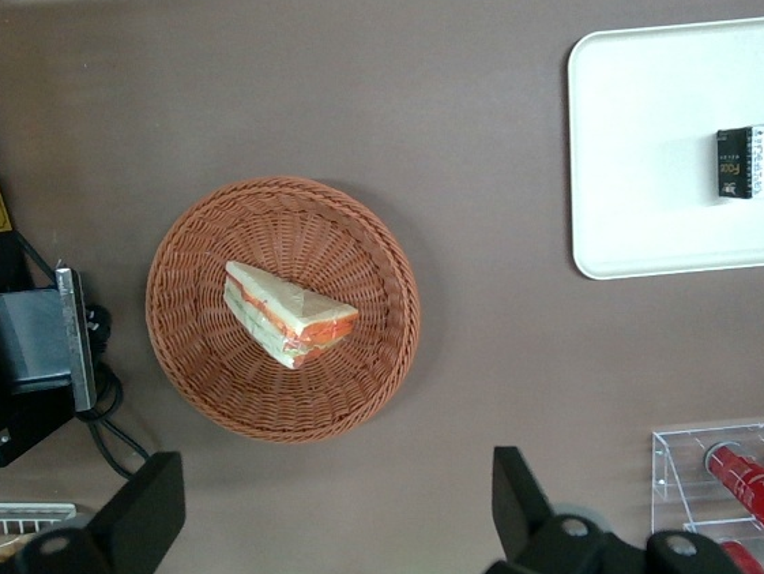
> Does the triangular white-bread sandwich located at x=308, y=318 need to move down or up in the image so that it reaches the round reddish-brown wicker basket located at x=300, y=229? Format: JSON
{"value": "up"}
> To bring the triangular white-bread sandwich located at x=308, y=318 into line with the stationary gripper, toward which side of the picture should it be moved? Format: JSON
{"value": "right"}
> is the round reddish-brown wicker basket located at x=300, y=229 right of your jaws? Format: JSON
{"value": false}
